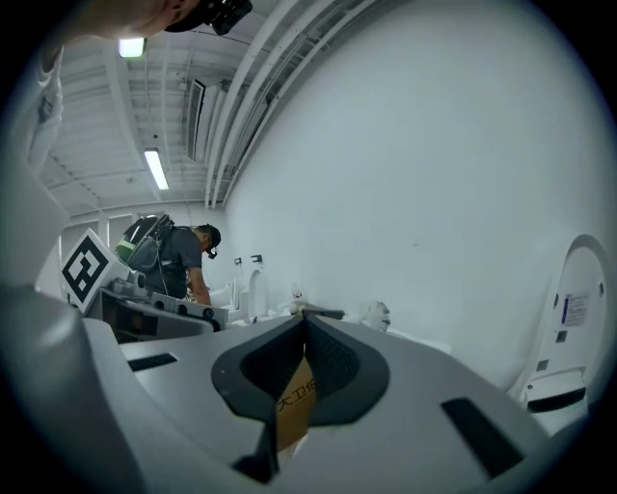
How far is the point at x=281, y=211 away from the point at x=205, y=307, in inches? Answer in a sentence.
The point at x=281, y=211 and the point at x=205, y=307 sit about 48.3 inches from each other.
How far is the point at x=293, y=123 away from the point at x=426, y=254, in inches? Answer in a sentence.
The point at x=293, y=123 and the point at x=426, y=254 sit about 53.5 inches from each other.
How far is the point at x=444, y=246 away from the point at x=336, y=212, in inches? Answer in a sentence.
The point at x=444, y=246 and the point at x=336, y=212 sit about 22.6 inches from each other.
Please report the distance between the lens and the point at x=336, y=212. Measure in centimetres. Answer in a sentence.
Along the camera's viewing axis, the point at x=336, y=212 is 84.1 centimetres out.
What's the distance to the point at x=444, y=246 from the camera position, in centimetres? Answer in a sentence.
The z-distance from the camera to the point at x=444, y=246 is 44.9 centimetres.
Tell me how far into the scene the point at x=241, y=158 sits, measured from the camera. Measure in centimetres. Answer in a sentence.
The point at x=241, y=158 appears at a camera distance of 189.3 centimetres.
